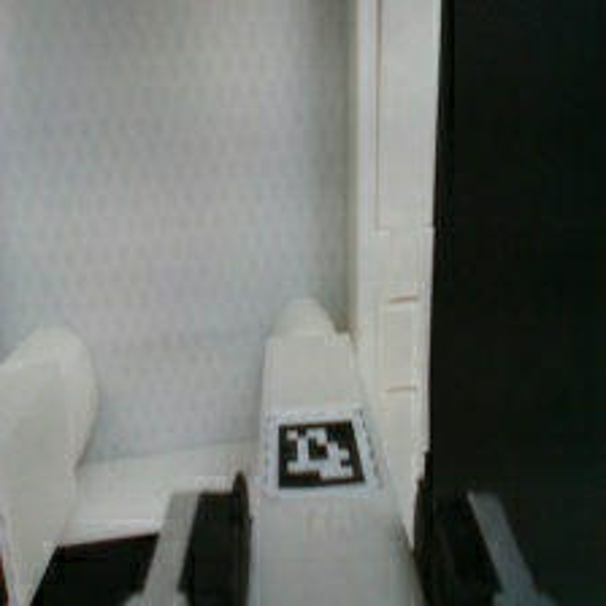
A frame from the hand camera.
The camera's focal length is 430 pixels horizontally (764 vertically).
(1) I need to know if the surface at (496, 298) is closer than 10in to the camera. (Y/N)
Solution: Y
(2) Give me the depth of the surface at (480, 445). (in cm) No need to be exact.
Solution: 20cm
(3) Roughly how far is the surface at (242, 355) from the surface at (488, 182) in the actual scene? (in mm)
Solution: 115mm
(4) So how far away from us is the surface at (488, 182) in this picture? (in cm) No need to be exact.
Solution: 19cm
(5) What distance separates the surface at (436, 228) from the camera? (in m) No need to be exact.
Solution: 0.19m
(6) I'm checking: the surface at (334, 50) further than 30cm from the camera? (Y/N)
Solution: N
